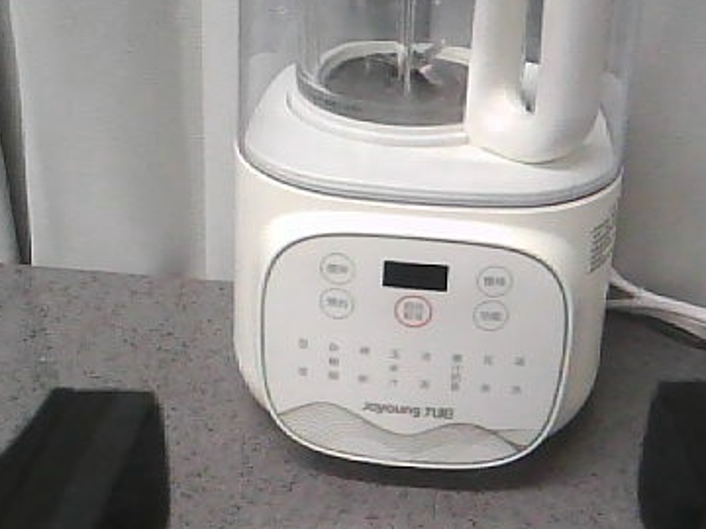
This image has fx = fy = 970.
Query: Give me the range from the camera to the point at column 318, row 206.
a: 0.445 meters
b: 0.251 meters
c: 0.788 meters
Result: a
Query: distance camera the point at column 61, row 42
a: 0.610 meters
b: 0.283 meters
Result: a
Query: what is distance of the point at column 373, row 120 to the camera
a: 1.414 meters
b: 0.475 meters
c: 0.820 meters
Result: b
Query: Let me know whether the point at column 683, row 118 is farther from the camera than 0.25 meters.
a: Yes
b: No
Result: a
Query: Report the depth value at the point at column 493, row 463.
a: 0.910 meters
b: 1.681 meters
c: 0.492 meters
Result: c
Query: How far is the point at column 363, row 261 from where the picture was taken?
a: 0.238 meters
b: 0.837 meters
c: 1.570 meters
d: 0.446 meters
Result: d
